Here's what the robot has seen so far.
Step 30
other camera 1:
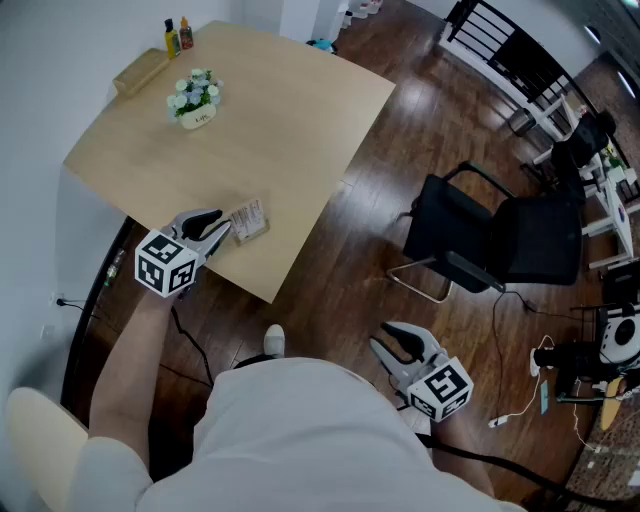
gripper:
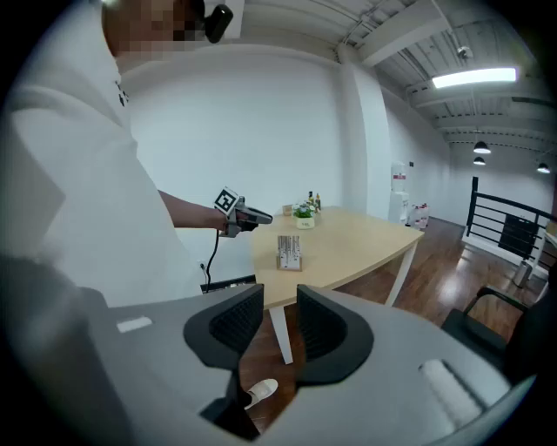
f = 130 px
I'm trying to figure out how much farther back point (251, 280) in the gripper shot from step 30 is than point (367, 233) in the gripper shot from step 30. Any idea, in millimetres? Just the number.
669
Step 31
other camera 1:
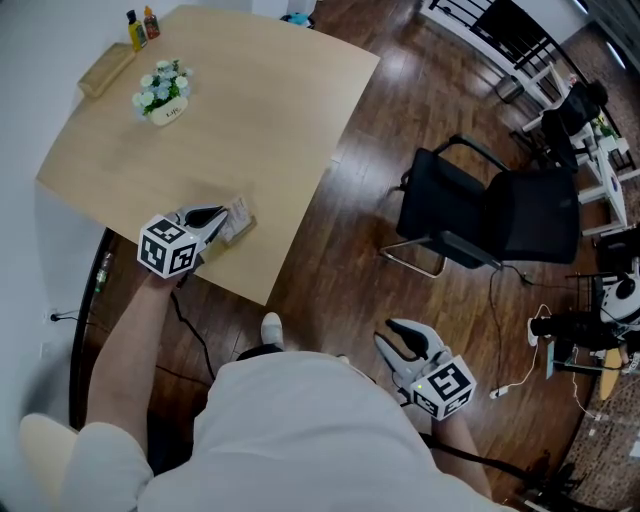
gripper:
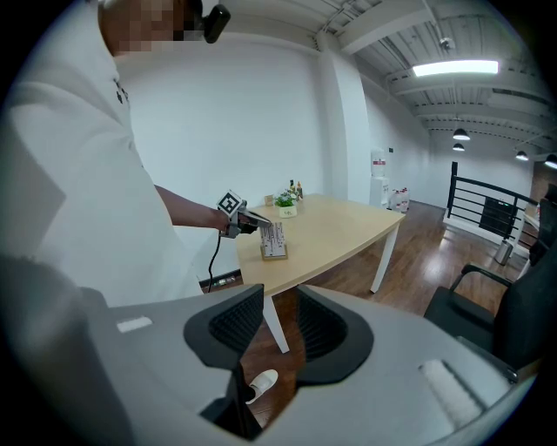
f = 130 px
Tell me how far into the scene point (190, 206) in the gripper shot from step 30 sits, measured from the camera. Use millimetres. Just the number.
360
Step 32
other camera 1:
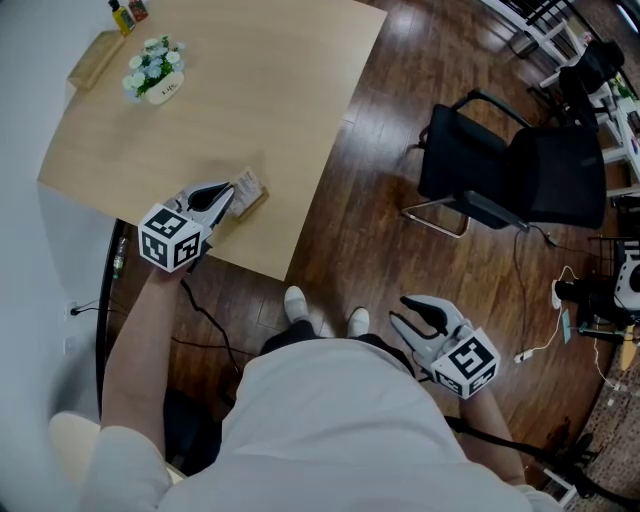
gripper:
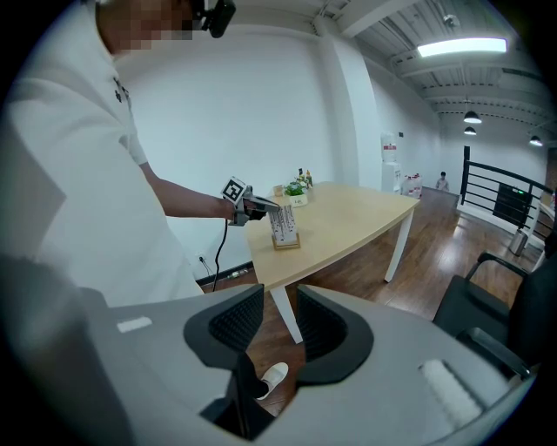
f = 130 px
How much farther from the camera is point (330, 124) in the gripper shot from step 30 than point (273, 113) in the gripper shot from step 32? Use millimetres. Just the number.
208
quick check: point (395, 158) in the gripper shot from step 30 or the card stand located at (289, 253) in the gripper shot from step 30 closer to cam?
card stand located at (289, 253) in the gripper shot from step 30
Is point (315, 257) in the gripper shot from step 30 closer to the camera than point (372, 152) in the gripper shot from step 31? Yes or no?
Yes
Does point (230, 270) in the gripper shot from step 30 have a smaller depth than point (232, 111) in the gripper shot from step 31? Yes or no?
No
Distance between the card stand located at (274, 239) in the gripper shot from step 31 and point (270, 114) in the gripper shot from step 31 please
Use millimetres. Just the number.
1247
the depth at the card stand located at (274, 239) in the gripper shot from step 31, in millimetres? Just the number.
487
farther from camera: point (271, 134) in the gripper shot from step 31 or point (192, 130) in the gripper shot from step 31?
point (271, 134) in the gripper shot from step 31
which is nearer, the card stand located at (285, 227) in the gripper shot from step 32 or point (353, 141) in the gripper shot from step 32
card stand located at (285, 227) in the gripper shot from step 32
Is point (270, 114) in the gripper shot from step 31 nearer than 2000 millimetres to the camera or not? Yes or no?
Yes
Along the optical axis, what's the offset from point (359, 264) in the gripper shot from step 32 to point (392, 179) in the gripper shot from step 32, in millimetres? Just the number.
378
